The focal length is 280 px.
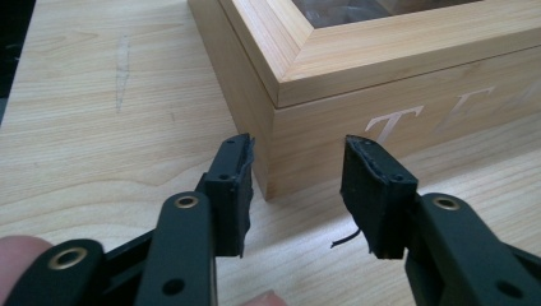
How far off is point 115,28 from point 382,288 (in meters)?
0.278

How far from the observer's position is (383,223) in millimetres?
76

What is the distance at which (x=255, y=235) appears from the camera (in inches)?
5.71

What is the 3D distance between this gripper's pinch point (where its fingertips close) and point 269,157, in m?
0.015

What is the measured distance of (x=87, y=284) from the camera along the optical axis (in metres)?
0.051

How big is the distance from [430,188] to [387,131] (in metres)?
0.053

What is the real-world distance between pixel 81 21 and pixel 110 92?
0.102 meters

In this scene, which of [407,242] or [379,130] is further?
[379,130]

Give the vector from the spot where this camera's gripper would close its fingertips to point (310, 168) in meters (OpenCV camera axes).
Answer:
(0.011, 0.001, 0.032)

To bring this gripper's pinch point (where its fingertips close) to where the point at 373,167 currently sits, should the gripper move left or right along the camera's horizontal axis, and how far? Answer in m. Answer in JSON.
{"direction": "right", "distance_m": 0.021}

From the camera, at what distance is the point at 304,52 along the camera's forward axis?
99 millimetres

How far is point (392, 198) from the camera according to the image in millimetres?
74

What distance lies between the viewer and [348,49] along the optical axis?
10.1 centimetres

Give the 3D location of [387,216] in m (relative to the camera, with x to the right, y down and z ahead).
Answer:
(0.032, 0.017, 0.076)

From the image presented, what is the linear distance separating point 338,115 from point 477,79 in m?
0.076

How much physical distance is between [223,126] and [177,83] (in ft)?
0.181

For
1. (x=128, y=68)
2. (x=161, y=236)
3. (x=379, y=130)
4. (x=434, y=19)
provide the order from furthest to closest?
1. (x=128, y=68)
2. (x=379, y=130)
3. (x=434, y=19)
4. (x=161, y=236)

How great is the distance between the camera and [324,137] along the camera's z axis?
0.411 ft

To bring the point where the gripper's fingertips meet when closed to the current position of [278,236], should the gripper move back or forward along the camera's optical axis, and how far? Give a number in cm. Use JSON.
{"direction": "forward", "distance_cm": 3.2}

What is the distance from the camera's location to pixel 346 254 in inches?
5.60

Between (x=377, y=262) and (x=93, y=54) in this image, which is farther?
(x=93, y=54)

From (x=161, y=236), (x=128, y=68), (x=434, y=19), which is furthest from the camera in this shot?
(x=128, y=68)

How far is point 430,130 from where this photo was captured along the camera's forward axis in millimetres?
162

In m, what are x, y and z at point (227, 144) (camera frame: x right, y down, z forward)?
(-0.015, -0.003, 0.094)

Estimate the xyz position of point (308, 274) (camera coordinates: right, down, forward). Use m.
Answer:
(0.018, 0.060, 0.136)

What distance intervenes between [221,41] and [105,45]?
0.129 m
